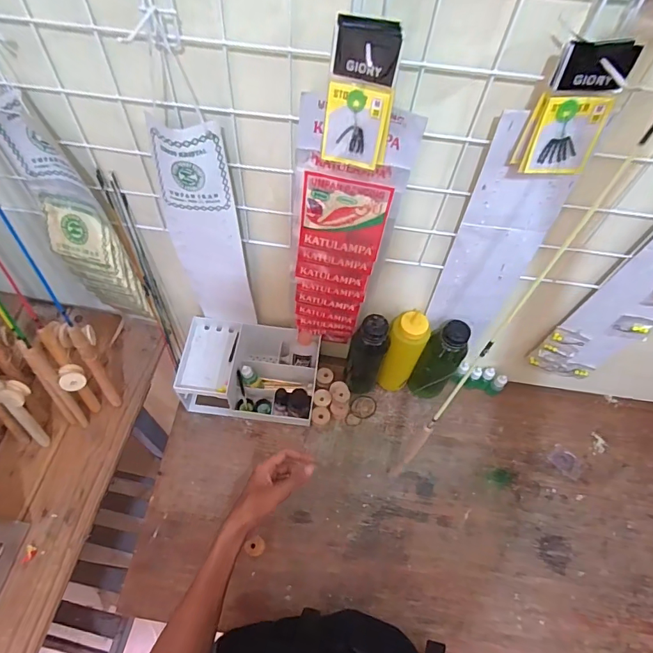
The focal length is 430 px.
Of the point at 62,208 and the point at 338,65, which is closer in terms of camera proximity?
the point at 338,65

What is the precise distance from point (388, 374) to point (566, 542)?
1.309ft

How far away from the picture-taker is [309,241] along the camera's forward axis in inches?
21.98

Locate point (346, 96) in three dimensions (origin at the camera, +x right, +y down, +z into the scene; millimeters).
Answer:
(15, -182, 387)

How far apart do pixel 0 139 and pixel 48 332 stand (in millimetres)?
224

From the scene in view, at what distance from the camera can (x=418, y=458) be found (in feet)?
2.41

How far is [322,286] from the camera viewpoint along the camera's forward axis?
0.63 metres

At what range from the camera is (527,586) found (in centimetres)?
63.2

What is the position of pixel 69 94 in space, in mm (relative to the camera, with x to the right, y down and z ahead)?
(-273, -236, 483)

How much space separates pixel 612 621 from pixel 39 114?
1018mm

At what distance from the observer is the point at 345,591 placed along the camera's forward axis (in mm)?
595

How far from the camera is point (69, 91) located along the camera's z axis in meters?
0.48

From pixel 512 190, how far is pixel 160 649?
601 mm

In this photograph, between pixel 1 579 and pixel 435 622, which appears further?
pixel 435 622

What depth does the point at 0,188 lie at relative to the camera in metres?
0.60

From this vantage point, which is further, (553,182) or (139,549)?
(139,549)

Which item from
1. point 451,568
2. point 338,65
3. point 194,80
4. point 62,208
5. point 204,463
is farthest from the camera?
point 204,463

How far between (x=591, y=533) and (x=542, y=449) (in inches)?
5.99

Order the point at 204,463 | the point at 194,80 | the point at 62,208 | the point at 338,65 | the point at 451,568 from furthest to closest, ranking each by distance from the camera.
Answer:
the point at 204,463 → the point at 451,568 → the point at 62,208 → the point at 194,80 → the point at 338,65

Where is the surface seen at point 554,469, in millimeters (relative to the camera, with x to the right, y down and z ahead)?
(397, 257, 739)

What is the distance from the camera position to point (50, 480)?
0.59 m

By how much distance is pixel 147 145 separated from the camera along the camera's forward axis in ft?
1.68

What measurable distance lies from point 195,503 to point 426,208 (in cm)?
56.1
